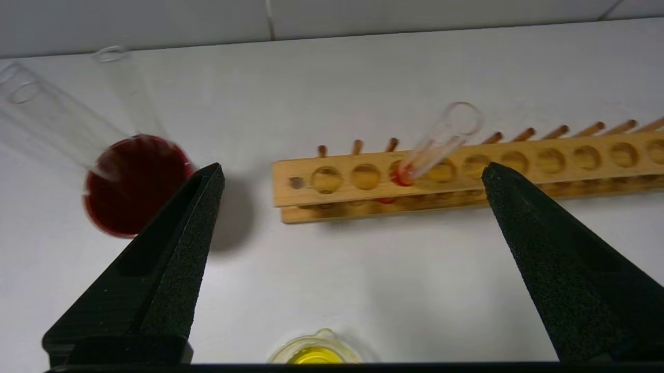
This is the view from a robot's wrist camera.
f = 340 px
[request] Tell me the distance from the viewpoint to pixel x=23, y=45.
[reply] Depth: 382 millimetres.
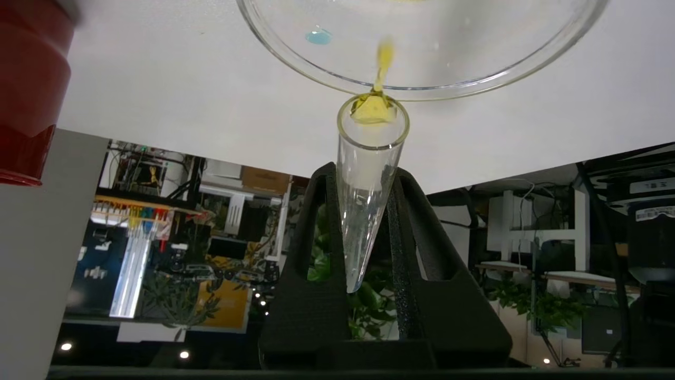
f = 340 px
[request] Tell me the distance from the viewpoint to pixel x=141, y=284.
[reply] Depth: 3273 millimetres.
